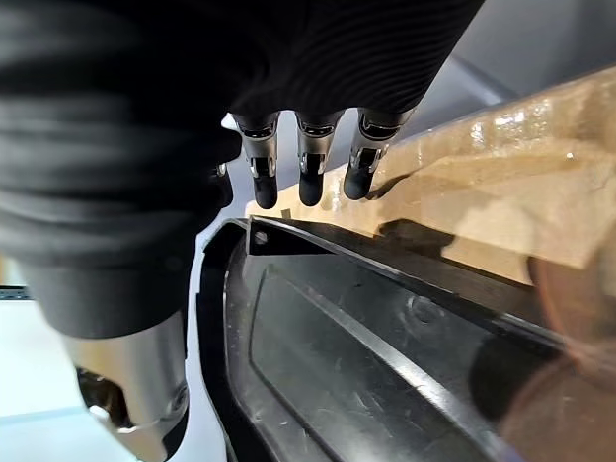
(1) How far does the camera sit from the point at (476, 320)? Give it in cm. Roughly is fine. Format: JSON
Solution: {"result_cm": 12}
(2) Calculate the distance from the point at (315, 96) to the point at (79, 177). Give it in cm. Roughly is fine. Format: JSON
Solution: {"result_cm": 6}
(3) What's the distance from my viewpoint to the point at (563, 348)? Give it in cm. Roughly is fine. Format: JSON
Solution: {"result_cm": 10}
(4) What distance separates the point at (315, 96) from the camera? Give it in cm. Roughly is fine. Format: JSON
Solution: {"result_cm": 8}
(5) Find which of the point at (541, 280) and the point at (79, 177) lies farther from the camera. Format: JSON
Solution: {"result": "point at (541, 280)"}
